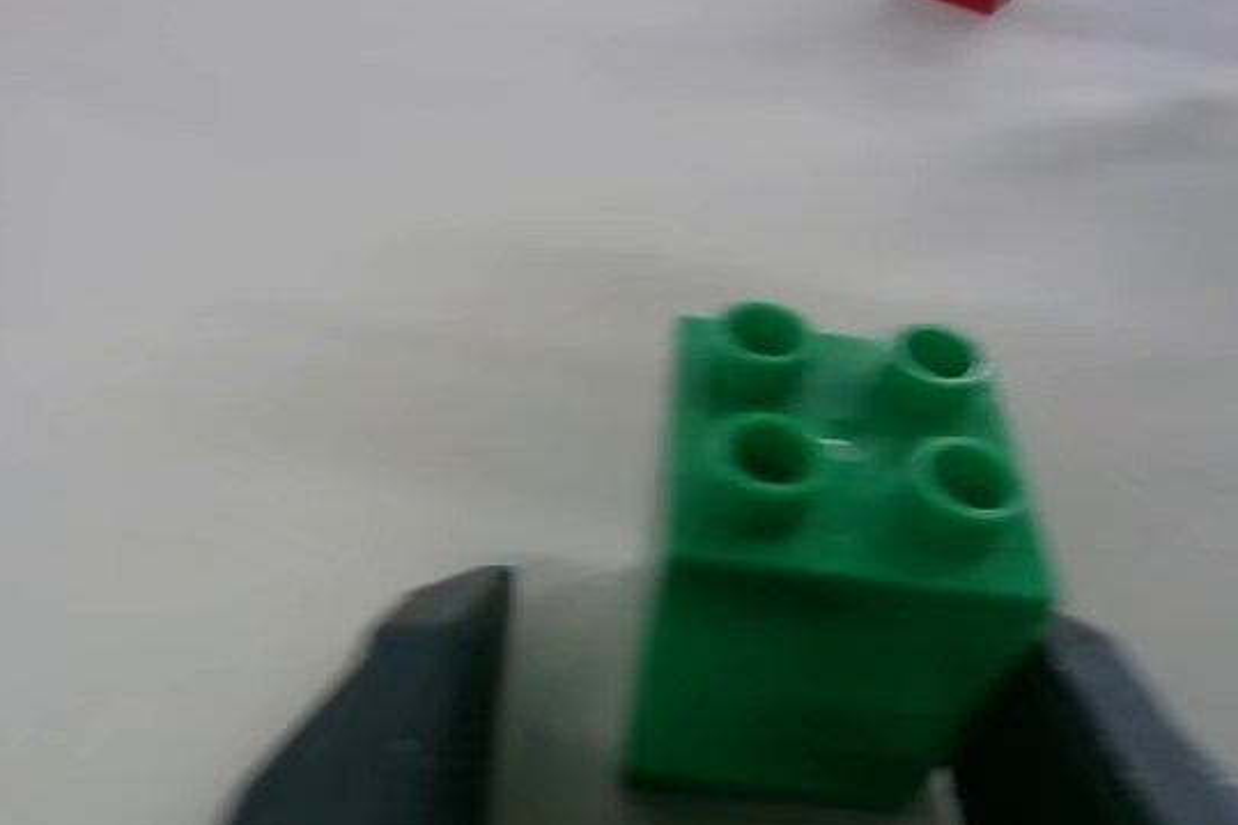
the green cube - width	0.03 metres
the green cube real-world length	0.05 metres
range to the green cube	0.07 metres
